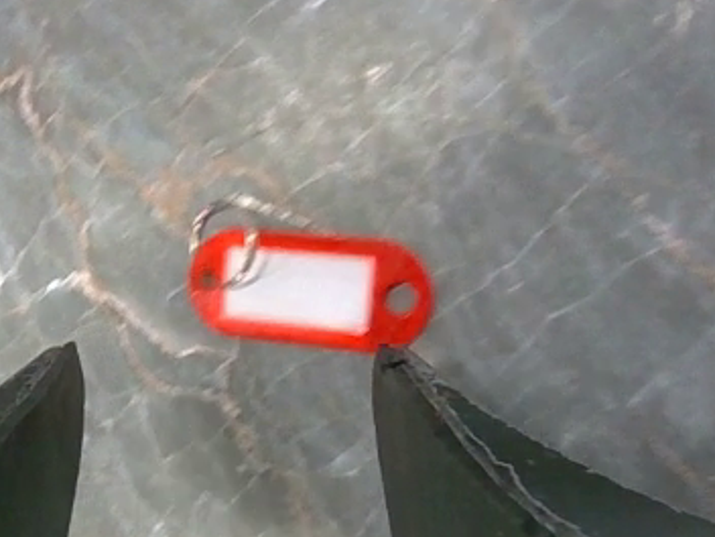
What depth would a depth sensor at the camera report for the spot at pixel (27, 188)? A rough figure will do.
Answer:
approx. 7 inches
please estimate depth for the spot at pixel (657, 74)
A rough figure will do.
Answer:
approx. 6 inches
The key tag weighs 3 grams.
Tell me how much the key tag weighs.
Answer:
The key tag weighs 3 grams.
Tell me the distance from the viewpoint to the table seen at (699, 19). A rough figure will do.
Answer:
approx. 6 inches
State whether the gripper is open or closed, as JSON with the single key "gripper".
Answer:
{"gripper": "open"}
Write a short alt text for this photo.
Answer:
A red key tag with a blank white label and a metal ring lies on a grey marbled surface between two dark gripper fingers.
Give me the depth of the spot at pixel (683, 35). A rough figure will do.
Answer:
approx. 6 inches
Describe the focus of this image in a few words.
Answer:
Soft and slightly blurry.
